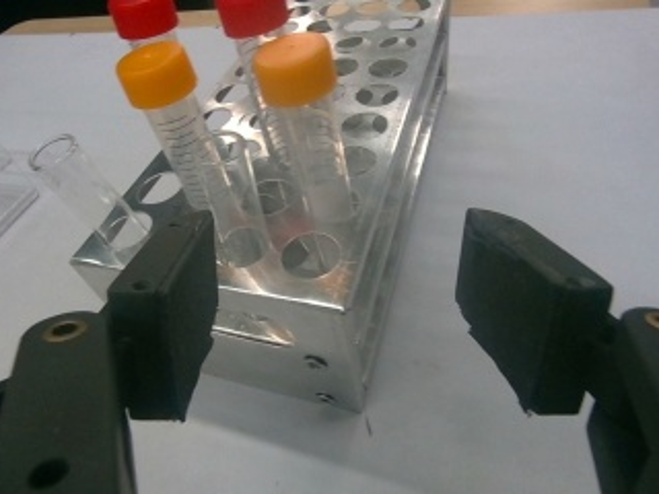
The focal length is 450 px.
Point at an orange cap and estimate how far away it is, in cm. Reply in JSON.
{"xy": [153, 71], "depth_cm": 12.2}
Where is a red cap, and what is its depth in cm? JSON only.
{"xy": [151, 21], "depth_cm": 14.7}
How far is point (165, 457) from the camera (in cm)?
17.8
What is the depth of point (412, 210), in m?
0.240
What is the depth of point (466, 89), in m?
0.320
